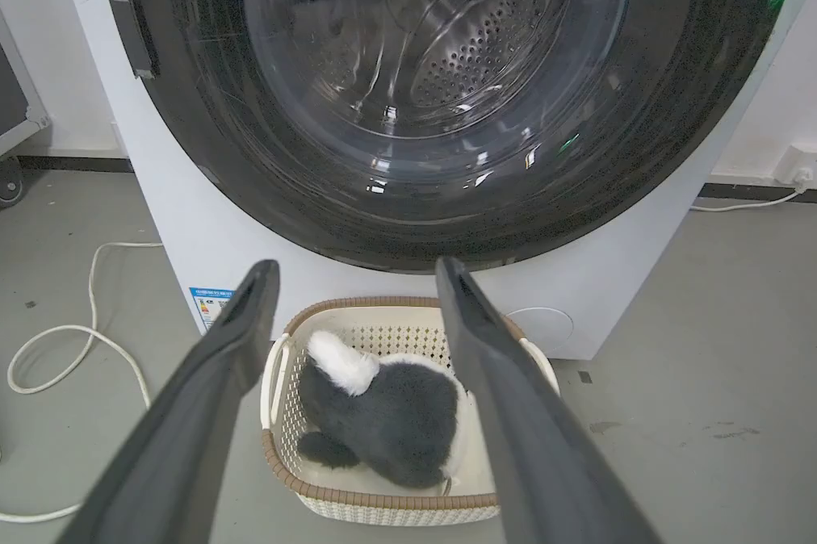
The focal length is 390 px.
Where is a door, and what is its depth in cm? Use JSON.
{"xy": [307, 202], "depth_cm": 39.4}
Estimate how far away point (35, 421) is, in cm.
55.1
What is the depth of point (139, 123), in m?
0.40
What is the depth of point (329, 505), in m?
0.37
